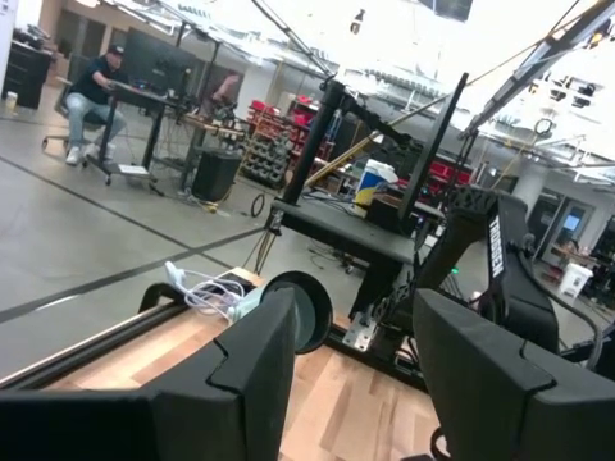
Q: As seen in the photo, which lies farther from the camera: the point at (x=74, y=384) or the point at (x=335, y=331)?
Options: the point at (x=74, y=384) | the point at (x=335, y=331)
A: the point at (x=335, y=331)
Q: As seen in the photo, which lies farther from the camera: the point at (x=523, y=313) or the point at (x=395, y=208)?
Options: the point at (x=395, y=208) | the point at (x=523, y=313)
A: the point at (x=395, y=208)
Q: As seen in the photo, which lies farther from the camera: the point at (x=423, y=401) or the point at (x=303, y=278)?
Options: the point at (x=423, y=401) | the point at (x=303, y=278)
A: the point at (x=423, y=401)
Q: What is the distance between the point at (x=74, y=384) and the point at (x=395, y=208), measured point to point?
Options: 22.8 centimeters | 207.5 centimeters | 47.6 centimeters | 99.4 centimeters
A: 99.4 centimeters
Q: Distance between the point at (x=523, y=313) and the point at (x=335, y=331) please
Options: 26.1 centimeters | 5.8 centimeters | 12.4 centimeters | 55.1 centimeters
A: 55.1 centimeters
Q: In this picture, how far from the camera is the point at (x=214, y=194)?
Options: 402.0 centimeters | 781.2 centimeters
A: 402.0 centimeters
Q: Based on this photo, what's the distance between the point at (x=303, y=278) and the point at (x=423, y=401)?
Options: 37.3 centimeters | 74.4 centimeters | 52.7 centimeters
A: 37.3 centimeters
